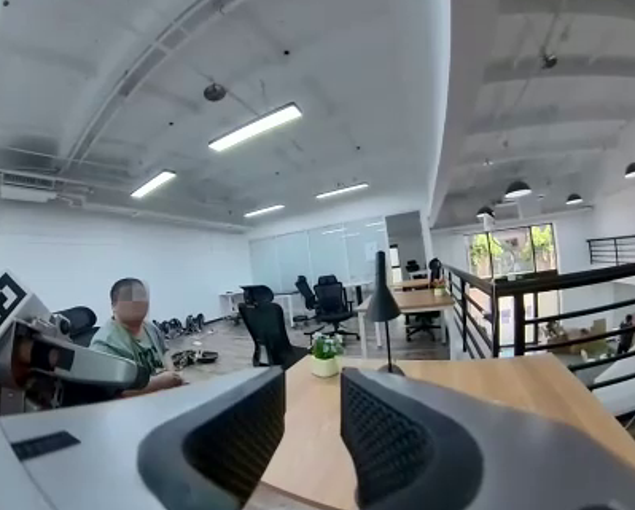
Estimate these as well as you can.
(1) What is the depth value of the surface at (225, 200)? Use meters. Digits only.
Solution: 6.34
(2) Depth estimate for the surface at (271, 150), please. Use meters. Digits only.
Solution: 4.50
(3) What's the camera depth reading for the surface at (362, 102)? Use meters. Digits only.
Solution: 3.32
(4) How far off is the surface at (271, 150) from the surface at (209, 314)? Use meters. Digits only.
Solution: 4.33
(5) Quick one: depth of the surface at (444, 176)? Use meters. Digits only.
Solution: 2.70
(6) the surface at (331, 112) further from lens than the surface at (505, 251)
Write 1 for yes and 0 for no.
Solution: 0
